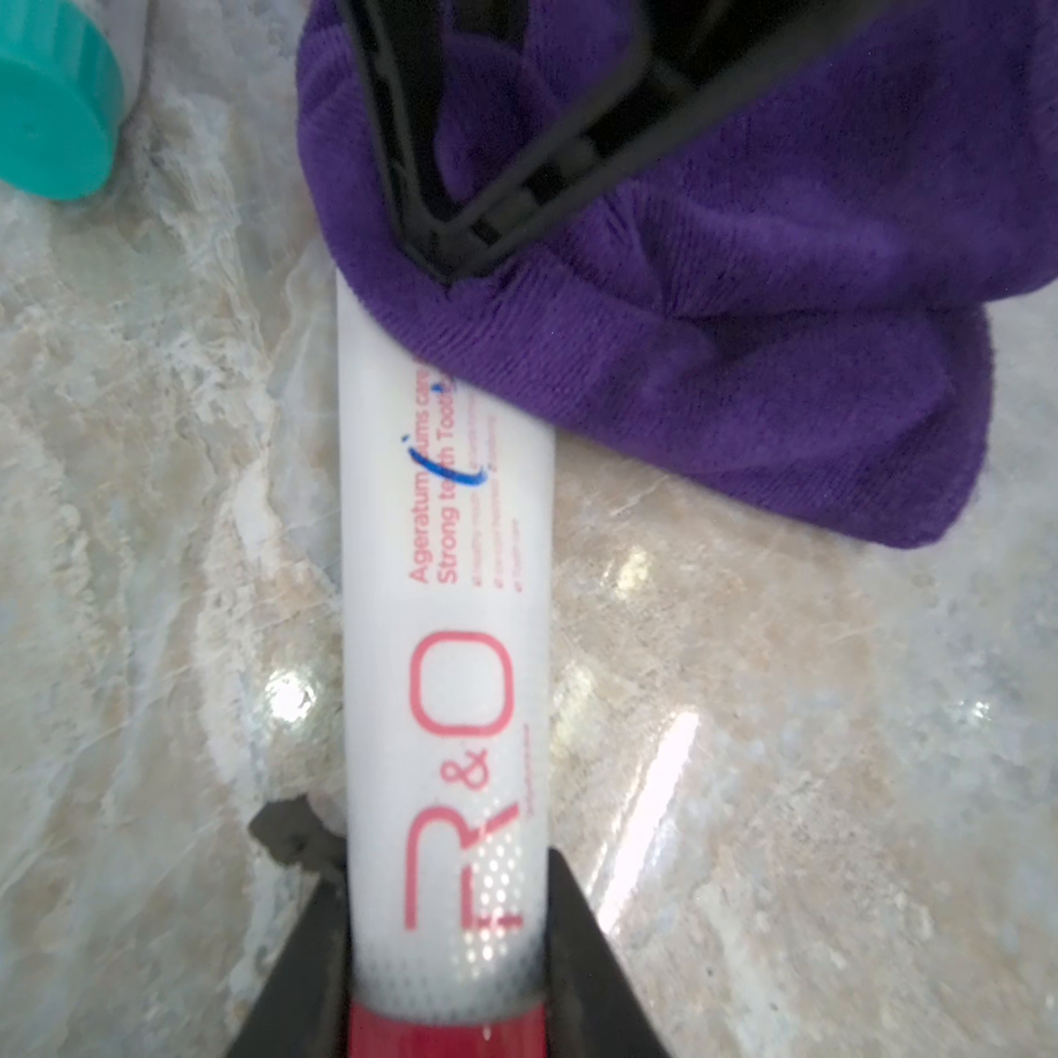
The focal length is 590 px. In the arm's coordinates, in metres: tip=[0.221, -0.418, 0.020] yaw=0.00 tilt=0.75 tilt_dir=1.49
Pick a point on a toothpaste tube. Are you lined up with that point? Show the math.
Toothpaste tube: at (447, 596)
Spot straight below the gripper: (452, 866)
Error right in the picture ≈ -0.002 m
Error up in the picture ≈ 0.037 m
Picture right, in the arm's axes = (cos(yaw), sin(yaw)) = (cos(0.00), sin(0.00)) = (1.000, 0.000)
Picture up, in the arm's axes = (-sin(yaw), cos(yaw)) = (0.000, 1.000)
Move = error right × picture right + error up × picture up = -0.002 × (1.000, 0.000) + 0.037 × (0.000, 1.000) = (-0.002, 0.037) m
New position = tip + move = (0.221, -0.418) + (-0.002, 0.037) = (0.219, -0.381) m
Distance to move = √((-0.002)² + 0.037²) = 0.037 m
Lined up (within 0.02 m)? 0.037 ≥ 0.02, so no
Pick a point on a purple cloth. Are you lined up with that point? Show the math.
Purple cloth: at (757, 320)
Spot straight below the gripper: (452, 866)
Error right in the picture ≈ 0.057 m
Error up in the picture ≈ 0.087 m
Picture right, in the arm's axes = (cos(yaw), sin(yaw)) = (cos(0.00), sin(0.00)) = (1.000, 0.000)
Picture up, in the arm's axes = (-sin(yaw), cos(yaw)) = (0.000, 1.000)
Move = error right × picture right + error up × picture up = 0.057 × (1.000, 0.000) + 0.087 × (0.000, 1.000) = (0.057, 0.087) m
New position = tip + move = (0.221, -0.418) + (0.057, 0.087) = (0.278, -0.331) m
Distance to move = √(0.057² + 0.087²) = 0.104 m
Lined up (within 0.02 m)? 0.104 ≥ 0.02, so no
